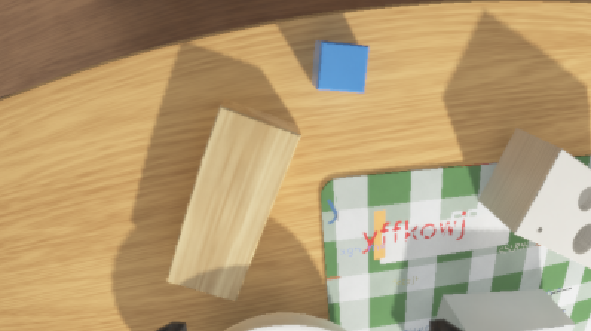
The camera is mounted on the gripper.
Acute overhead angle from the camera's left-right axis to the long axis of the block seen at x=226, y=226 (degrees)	68
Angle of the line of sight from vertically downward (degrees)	18
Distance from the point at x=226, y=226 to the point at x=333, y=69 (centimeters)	11.5
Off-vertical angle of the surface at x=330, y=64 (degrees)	90
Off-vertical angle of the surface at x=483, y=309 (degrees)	0
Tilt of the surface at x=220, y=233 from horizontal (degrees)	0
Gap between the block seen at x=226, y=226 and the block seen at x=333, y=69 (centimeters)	2.8
